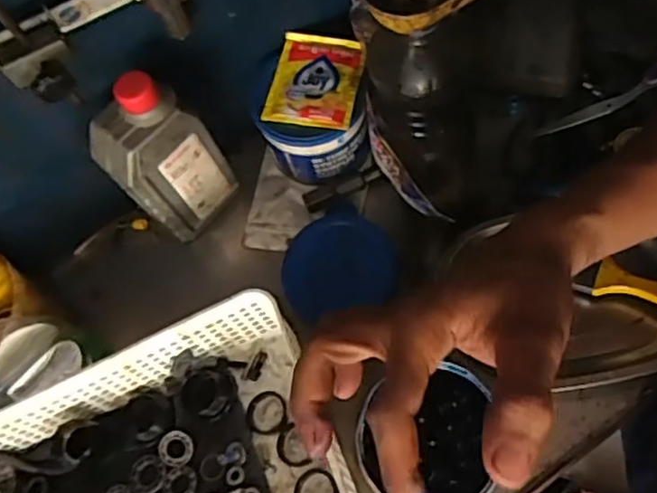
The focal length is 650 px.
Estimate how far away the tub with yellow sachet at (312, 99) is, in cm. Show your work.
Edges: (312, 34), (312, 185)
Actual span ≈ 14.6 cm
Span in pixels = 185 − 34 = 151 px
Depth = focal length × actual span ÷ span in pixels = 650 × 14.6 ÷ 151 = 62.8 cm
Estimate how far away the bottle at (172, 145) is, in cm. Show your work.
Edges: (112, 86), (229, 203)
Actual span ≈ 14.3 cm
Span in pixels = √((229 − 112)² + (203 − 86)²) = 165 px
Depth = focal length × actual span ÷ span in pixels = 650 × 14.3 ÷ 165 = 56.3 cm
